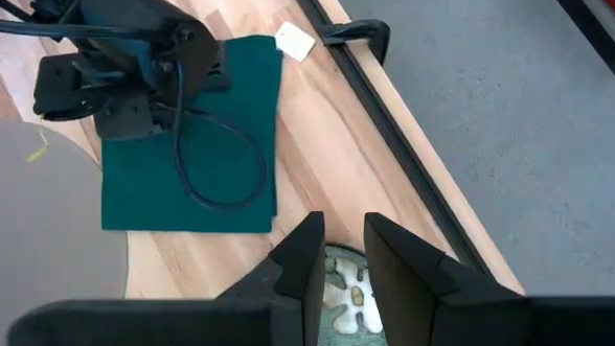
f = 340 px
Between the spot at pixel [419, 116] and the spot at pixel [248, 25], the one more in the foreground is the spot at pixel [248, 25].
The range from the camera to the spot at pixel [8, 300] is 0.442 meters.
The z-distance from the camera to the spot at pixel [465, 54] is 1.221 meters.
The picture puts the plate at [344, 289] at a depth of 0.399 meters.
The camera sees the spot at pixel [493, 132] at a depth of 1.182 meters.
The spot at pixel [235, 127] is at a depth of 0.435 meters.
